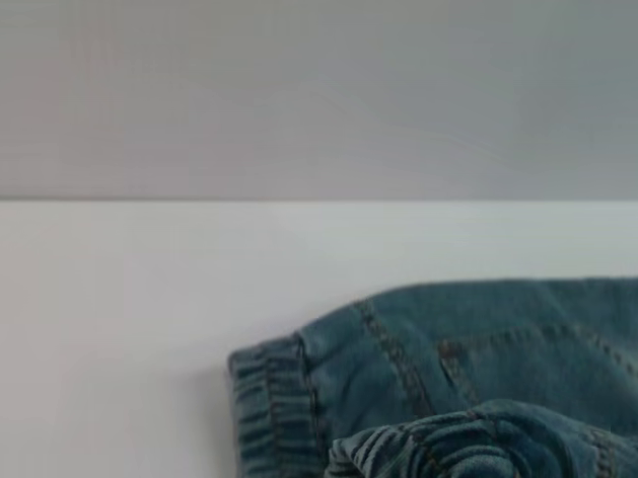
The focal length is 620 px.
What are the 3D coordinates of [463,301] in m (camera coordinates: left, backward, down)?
(-0.095, -0.409, 0.041)

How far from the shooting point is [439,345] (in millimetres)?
379

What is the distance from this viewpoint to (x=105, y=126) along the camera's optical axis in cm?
41.6

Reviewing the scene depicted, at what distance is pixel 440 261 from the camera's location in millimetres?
447

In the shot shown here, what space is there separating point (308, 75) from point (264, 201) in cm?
11.0

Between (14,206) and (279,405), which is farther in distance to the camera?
(14,206)

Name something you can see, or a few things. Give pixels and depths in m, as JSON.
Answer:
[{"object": "ruffled elastic waist", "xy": [274, 405], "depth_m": 0.332}]

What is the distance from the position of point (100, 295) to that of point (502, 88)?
0.31 meters

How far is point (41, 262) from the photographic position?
1.324 ft

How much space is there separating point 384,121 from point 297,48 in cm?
8.9

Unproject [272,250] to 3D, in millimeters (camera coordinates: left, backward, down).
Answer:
(33, -437, 8)

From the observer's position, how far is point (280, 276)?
1.378 ft

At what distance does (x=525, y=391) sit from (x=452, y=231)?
14.2 cm

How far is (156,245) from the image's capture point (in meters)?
0.43

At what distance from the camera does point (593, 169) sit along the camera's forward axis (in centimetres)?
52.4

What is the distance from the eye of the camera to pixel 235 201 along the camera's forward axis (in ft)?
1.56

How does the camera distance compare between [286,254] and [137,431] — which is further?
[286,254]
